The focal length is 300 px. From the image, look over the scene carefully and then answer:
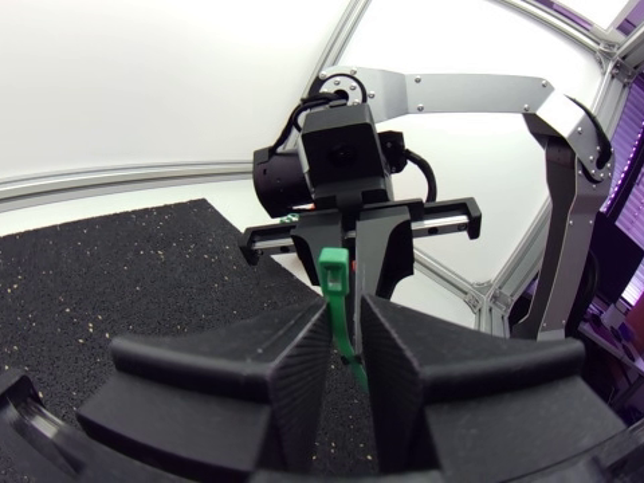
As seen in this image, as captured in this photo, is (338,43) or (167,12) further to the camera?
(338,43)

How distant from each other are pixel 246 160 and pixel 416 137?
1.510 feet

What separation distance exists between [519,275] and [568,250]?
1.486 ft

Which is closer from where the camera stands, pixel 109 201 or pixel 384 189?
pixel 384 189

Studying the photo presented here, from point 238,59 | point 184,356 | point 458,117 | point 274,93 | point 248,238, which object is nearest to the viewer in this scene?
point 184,356

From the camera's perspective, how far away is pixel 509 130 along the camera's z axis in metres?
0.600

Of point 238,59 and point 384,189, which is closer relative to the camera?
point 384,189

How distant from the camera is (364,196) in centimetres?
18.8

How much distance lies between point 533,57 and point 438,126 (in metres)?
0.329

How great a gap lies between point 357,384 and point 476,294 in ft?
1.595

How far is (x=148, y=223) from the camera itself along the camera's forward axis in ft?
1.410

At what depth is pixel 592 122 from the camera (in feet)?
0.632

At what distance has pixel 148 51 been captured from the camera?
0.391 metres

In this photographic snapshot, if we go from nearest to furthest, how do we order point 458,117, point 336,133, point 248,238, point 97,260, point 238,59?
point 336,133 < point 248,238 < point 97,260 < point 238,59 < point 458,117

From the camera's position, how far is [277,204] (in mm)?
286

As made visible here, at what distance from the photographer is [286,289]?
46.0 centimetres

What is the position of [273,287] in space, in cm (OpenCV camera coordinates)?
(-7.3, 6.9, 44.7)

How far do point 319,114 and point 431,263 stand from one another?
655mm

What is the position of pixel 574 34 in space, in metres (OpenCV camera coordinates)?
(0.609, -0.497, 0.411)

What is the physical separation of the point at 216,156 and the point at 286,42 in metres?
0.334

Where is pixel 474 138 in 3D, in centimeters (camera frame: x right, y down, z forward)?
(37.2, -24.9, 64.9)

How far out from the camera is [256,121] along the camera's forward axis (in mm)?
740

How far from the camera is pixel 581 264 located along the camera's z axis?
24.6cm
